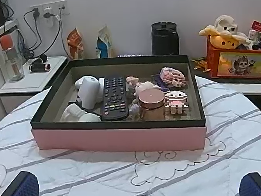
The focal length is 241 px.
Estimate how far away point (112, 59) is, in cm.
54.2
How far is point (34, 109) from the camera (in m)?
0.49
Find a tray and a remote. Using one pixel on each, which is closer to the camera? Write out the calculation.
Tray: pixel (119, 139), depth: about 36.7 cm
Remote: pixel (114, 98), depth: about 42.5 cm
Depths: 36.7 < 42.5
Closer to the camera: tray
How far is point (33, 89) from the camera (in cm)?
112.2
